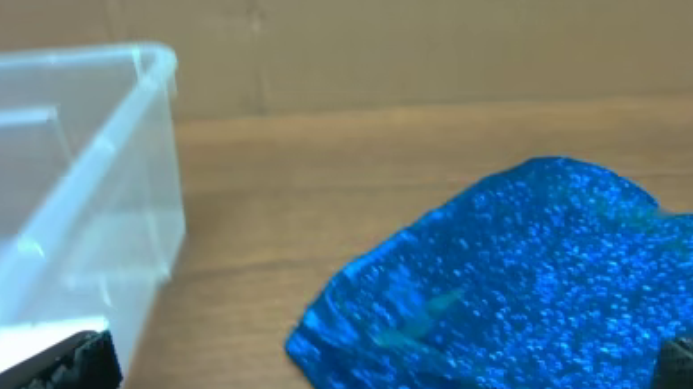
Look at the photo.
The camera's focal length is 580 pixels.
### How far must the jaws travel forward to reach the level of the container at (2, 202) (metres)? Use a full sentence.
The fingertips would draw level with the container at (2, 202) after a forward move of 0.30 metres.

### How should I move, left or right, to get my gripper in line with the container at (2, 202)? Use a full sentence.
From the hand's current position, the container at (2, 202) is to the left.

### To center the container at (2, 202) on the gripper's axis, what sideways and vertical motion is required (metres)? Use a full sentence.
It's 0.29 metres to the left and 0.14 metres down in the gripper's frame.

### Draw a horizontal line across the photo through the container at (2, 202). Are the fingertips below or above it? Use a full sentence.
The fingertips appear below the container at (2, 202) in the photo.

